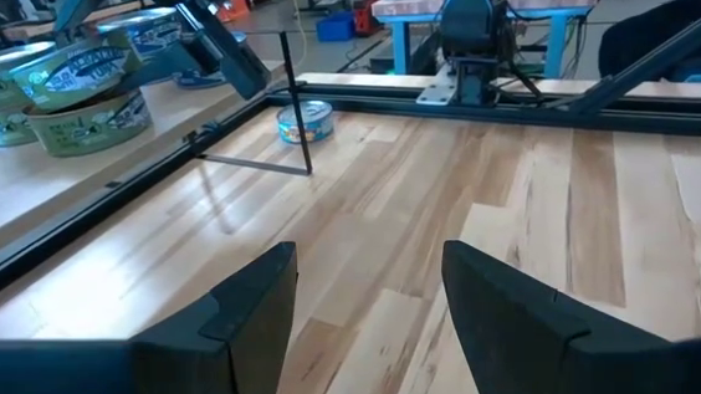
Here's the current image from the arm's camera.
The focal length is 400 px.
- how about the point at (x=231, y=214), is it farther than 36 cm from the camera
- Yes
- Could you estimate how far the point at (x=691, y=177) is from the camera (centimeters)?
- Roughly 42.6 cm
- Give me the range from the camera to the point at (x=337, y=228). I need it in centimeters.
- Roughly 42.3 cm
- What's the depth of the point at (x=410, y=201) in this frame (centimeters)?
- Roughly 44.6 cm
- What's the depth to the point at (x=602, y=250) (centimeters)?
- Roughly 35.4 cm
